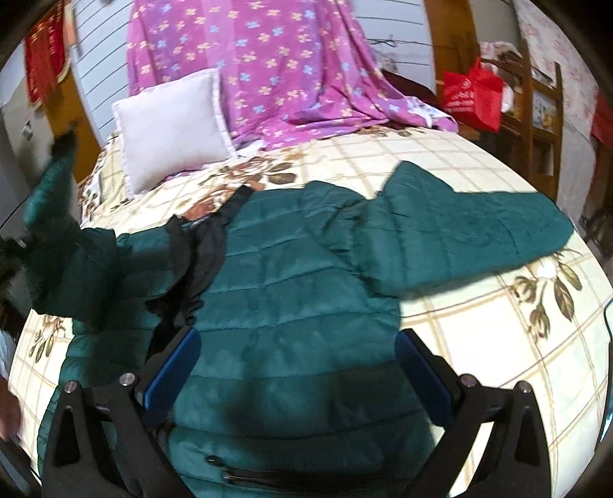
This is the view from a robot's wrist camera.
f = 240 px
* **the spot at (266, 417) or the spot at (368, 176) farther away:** spot at (368, 176)
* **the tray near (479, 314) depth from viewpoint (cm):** not in this picture
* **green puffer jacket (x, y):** (291, 307)
